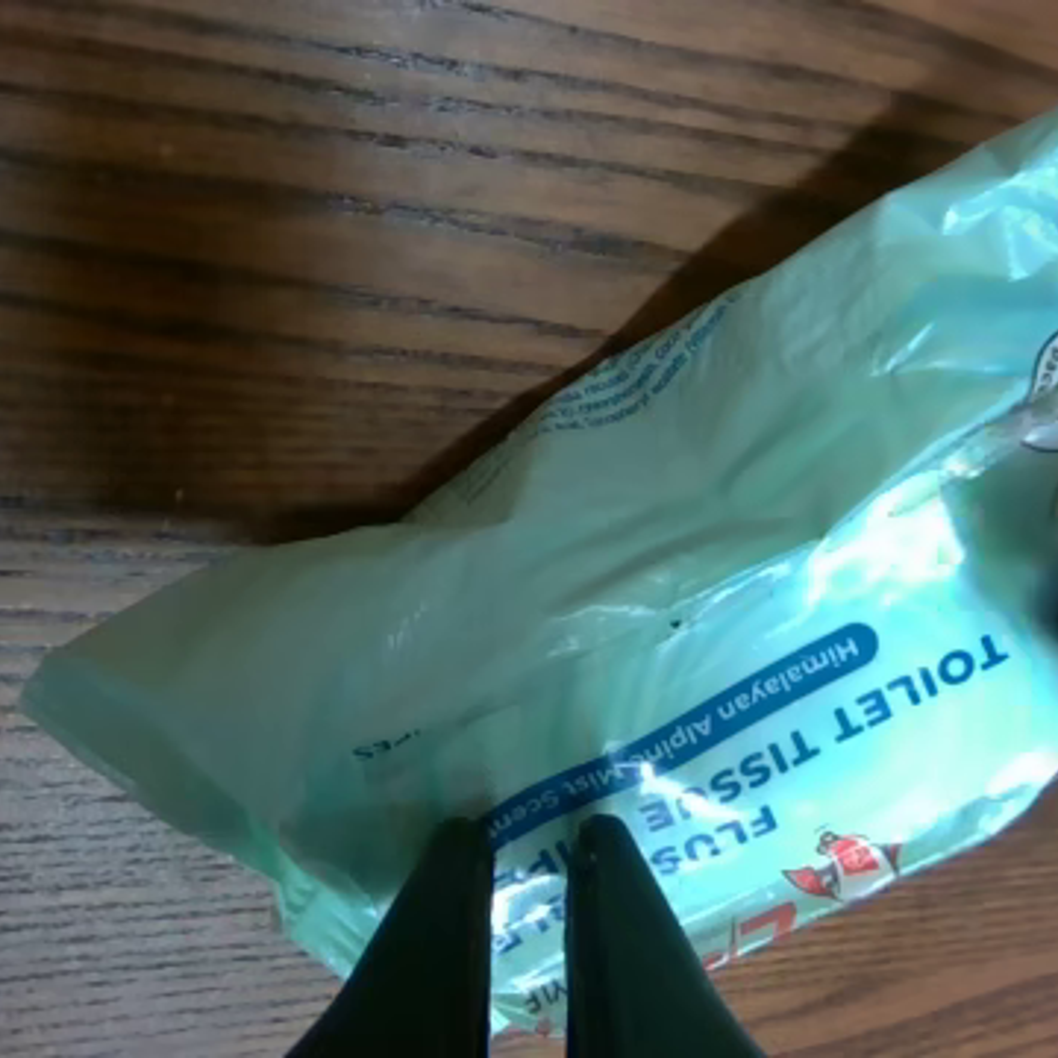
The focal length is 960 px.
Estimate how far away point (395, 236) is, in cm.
10.6
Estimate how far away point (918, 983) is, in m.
0.181
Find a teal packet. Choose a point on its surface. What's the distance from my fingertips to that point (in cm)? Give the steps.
Where the fingertips would meet: at (509, 869), depth ~ 9.5 cm
Teal packet: at (686, 633), depth ~ 9.5 cm
Forward = object depth - fingertip depth = 9.5 - 9.5 = 0.0 cm
Right of the fingertips ~ 1.8 cm
Down from the fingertips ~ -2.4 cm
Straight-line distance = sqrt(forward**2 + right**2 + down**2) = sqrt(0.0**2 + 1.8**2 + (-2.4)**2) = 3.0 cm
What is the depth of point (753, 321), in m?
0.098
